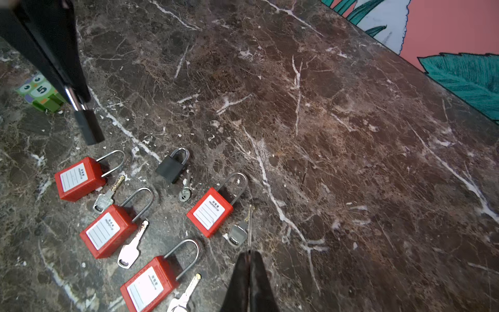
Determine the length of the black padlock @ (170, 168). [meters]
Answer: about 0.052 meters
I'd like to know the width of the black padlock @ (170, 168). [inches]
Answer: about 1.2 inches
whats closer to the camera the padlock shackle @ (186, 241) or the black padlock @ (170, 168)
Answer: the padlock shackle
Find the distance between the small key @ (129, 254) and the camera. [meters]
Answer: about 0.218 meters
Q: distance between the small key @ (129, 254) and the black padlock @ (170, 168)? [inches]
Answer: about 4.3 inches
